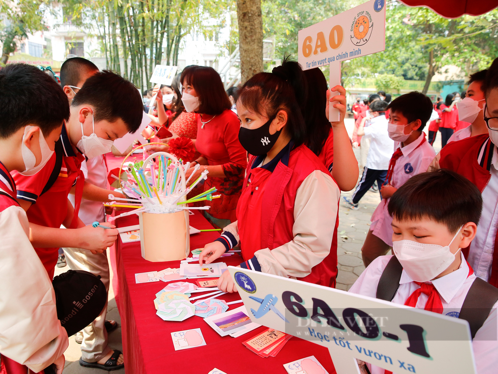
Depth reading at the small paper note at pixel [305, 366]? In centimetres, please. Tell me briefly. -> Roughly 90.1 cm.
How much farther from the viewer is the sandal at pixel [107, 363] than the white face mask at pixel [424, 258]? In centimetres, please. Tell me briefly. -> Close to 78.4 cm.
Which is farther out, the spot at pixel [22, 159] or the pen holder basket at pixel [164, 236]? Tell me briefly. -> My answer is the pen holder basket at pixel [164, 236].
